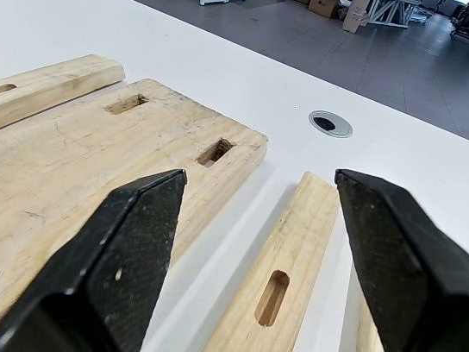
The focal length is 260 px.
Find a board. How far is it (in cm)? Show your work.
Location: (263, 317)
Endpoints: (255, 260), (310, 292)
Apparent size = √((310 - 255)² + (292 - 260)²) = 64 px
True size ≈ 3.5 cm
Distance = focal length × true size / apparent size = 260 × 3.5 / 64 = 14.2 cm
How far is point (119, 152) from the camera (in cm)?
17.8
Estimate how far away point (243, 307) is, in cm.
13.2
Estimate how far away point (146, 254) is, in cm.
7.2
